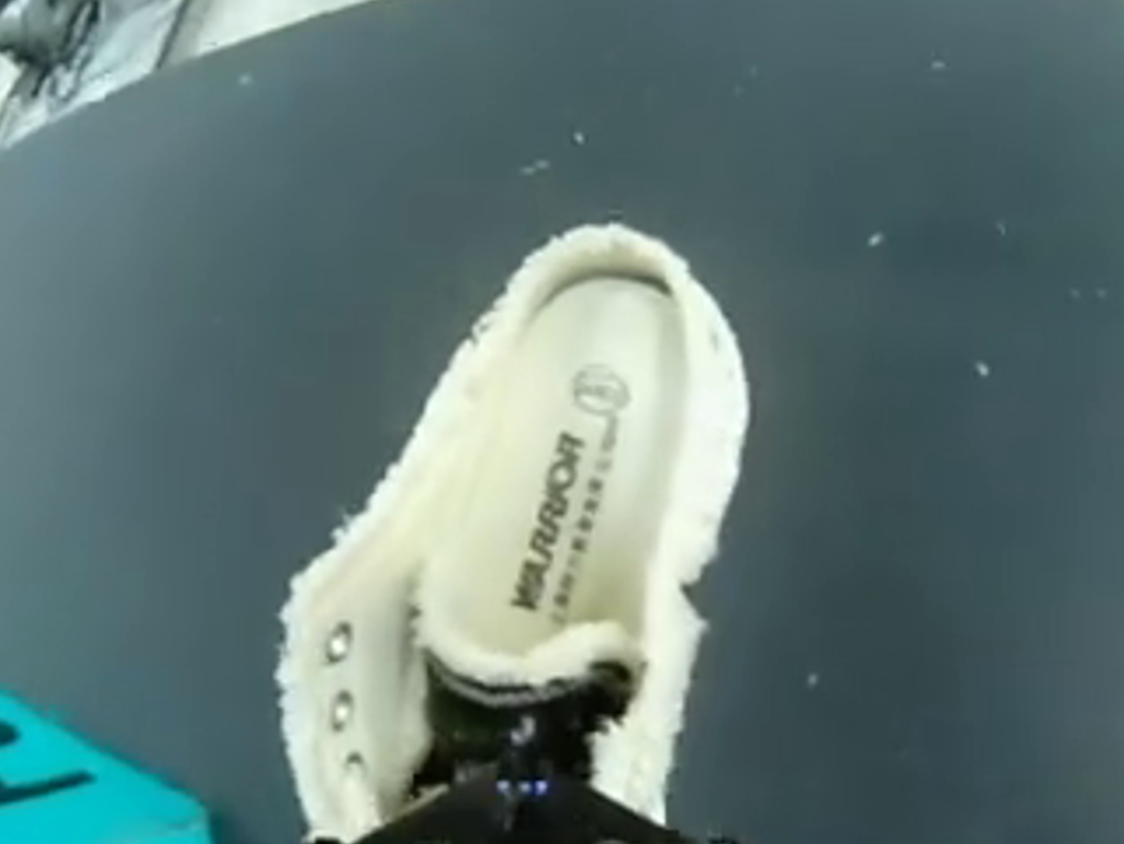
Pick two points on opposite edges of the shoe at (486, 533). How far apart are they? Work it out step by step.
True size ≈ 7.6 cm
Edges: (367, 508), (696, 579)
Size in pixels = √((696 - 367)² + (579 - 508)²) = 337 px
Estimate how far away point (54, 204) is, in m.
0.367
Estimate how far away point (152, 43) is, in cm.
136.7
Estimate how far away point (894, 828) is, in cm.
19.2
